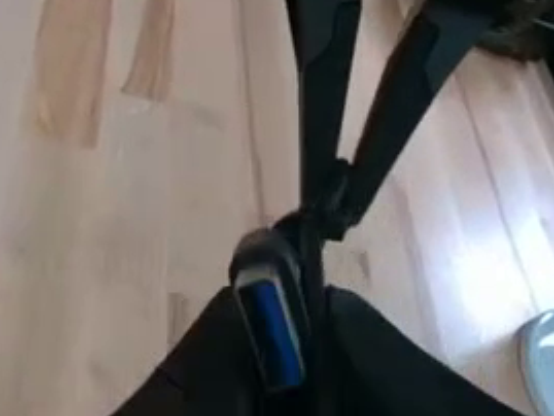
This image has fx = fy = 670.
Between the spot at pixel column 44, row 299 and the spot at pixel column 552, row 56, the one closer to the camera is the spot at pixel column 44, row 299.
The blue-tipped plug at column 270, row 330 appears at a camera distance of 0.084 m.
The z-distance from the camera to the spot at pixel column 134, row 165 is 0.374 m.
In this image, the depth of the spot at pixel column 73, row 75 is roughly 0.389 m.
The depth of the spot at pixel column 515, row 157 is 0.574 m.
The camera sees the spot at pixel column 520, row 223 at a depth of 0.523 m.
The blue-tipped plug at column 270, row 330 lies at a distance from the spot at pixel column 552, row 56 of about 0.689 m.
